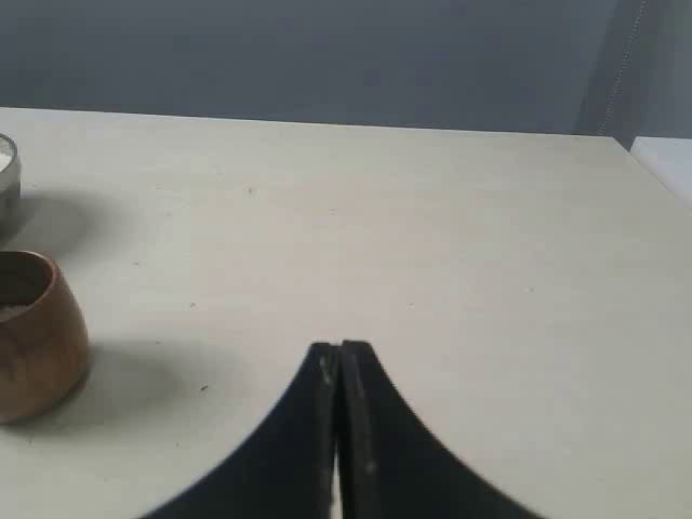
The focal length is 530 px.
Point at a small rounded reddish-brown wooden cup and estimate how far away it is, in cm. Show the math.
Location: (44, 343)
Endpoints: (44, 256), (44, 409)
Span in the image = 409 - 256 = 153 px
Real span ~ 8.3 cm
Distance from the camera = focal length * real span / span in the image = 530 * 8.3 / 153 = 28.8 cm
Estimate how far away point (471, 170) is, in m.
0.582
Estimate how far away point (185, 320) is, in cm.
37.1
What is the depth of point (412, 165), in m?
0.585
